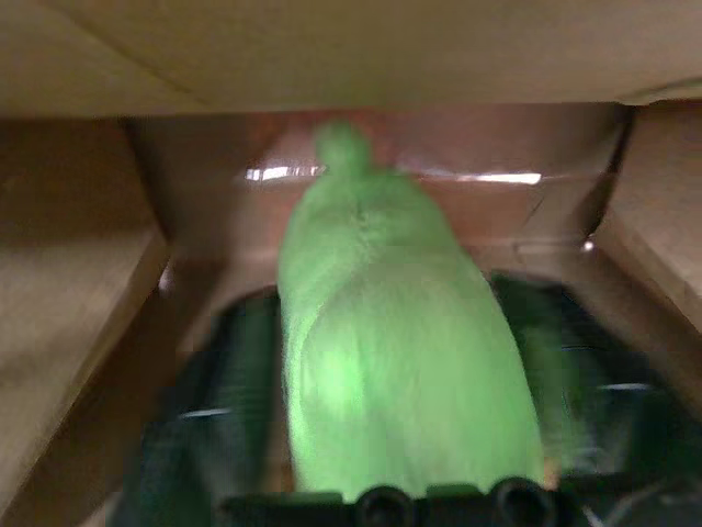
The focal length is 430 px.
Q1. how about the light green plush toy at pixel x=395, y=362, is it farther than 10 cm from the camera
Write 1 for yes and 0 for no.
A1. 0

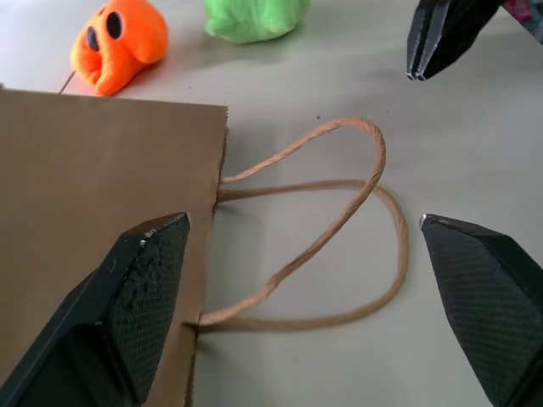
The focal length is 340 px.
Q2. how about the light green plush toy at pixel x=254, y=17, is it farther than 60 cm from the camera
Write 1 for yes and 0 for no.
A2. 0

